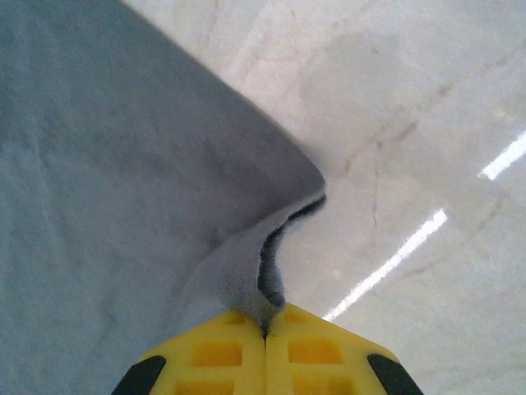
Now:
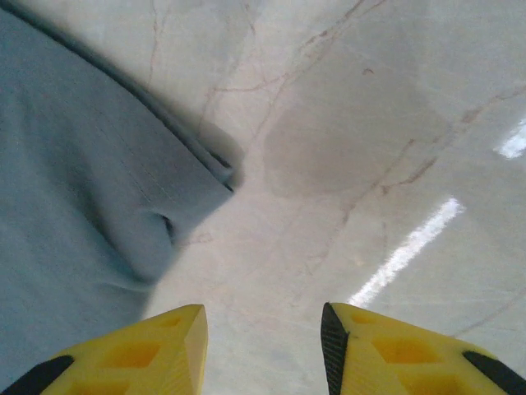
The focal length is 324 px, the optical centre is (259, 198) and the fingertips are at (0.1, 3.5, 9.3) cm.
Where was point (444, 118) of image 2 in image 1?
[426, 90]
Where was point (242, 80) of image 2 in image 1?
[279, 51]
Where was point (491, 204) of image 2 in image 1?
[456, 159]
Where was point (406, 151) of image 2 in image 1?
[398, 113]
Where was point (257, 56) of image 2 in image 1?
[293, 33]
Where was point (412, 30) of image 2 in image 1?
[409, 23]
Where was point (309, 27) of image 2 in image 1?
[334, 15]
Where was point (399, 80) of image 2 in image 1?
[396, 58]
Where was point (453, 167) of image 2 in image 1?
[431, 128]
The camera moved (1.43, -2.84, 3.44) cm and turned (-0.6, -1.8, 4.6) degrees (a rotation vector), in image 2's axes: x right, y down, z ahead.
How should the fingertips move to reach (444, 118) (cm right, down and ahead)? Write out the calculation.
In image 1: (426, 90)
Lens distortion: small
With the camera's turn undone = (426, 90) rotated by (0.6, 1.8, -4.6) degrees = (430, 71)
Parallax in y = 71 - 118 = -47 px
Pixels from centre = 71 - 198 = -127 px
Depth = (focal length * move down - pixels from centre * move ahead) / parallax = (324 * (-2.84) - (-127) * 3.44) / (-47) = (-920.16 - (-436.88)) / (-47) = -483.28 / (-47) = 10.3 cm
Right of the camera = (x - centre x) * depth / focal length = (444 - 259) * 10.3 / 324 = 5.9 cm
Down from the camera = (y - centre y) * depth / focal length = (118 - 198) * 10.3 / 324 = -2.5 cm
Offset = (right, down, depth) - fingertips = (5.9, -2.5, 10.3) - (0.1, 3.5, 9.3) = (5.8, -6.0, 1.0) cm
Between the fingers? no
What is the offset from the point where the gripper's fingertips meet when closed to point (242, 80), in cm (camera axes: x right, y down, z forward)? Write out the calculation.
In image 1: (279, 51)
Lens distortion: small
With the camera's turn undone = (279, 51) rotated by (0.6, 1.8, -4.6) degrees = (277, 45)
Parallax in x = 277 - 242 = 35 px
Pixels from centre = 277 - 259 = 18 px
Depth = (focal length * move right - pixels from centre * move ahead) / parallax = (324 * 1.43 - 18 * 3.44) / 35 = (463.32 - 61.92) / 35 = 401.4 / 35 = 11.5 cm
Right of the camera = (x - centre x) * depth / focal length = (242 - 259) * 11.5 / 324 = -0.6 cm
Down from the camera = (y - centre y) * depth / focal length = (80 - 198) * 11.5 / 324 = -4.2 cm
Offset = (right, down, depth) - fingertips = (-0.6, -4.2, 11.5) - (0.1, 3.5, 9.3) = (-0.7, -7.7, 2.2) cm
Between the fingers? no
